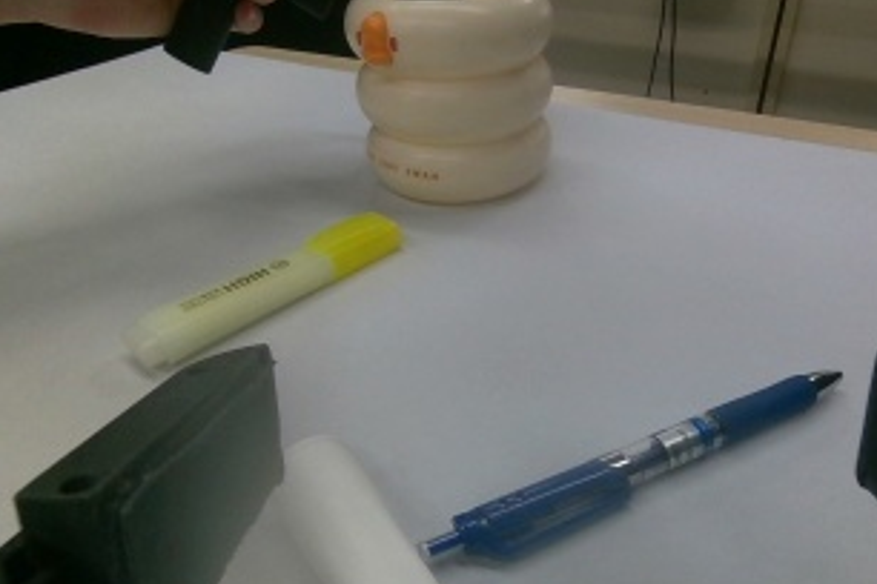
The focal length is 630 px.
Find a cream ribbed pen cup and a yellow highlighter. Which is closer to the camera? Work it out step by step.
Cream ribbed pen cup: pixel (457, 73), depth: about 28.1 cm
Yellow highlighter: pixel (184, 324), depth: about 23.0 cm
Comparison: 23.0 < 28.1
Closer: yellow highlighter
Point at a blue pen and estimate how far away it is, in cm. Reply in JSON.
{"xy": [540, 513], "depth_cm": 16.8}
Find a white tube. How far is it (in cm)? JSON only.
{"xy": [371, 571], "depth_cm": 14.8}
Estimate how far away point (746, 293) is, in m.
0.259
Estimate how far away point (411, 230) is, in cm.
30.8
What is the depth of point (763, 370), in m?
0.222
